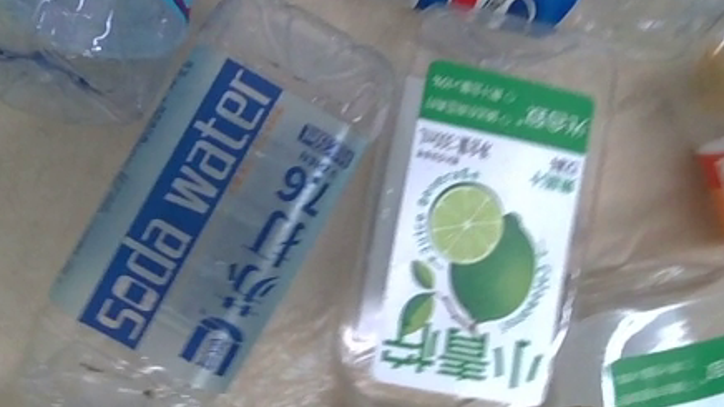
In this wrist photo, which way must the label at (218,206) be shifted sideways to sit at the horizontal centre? Right.
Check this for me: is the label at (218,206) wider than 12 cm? No.
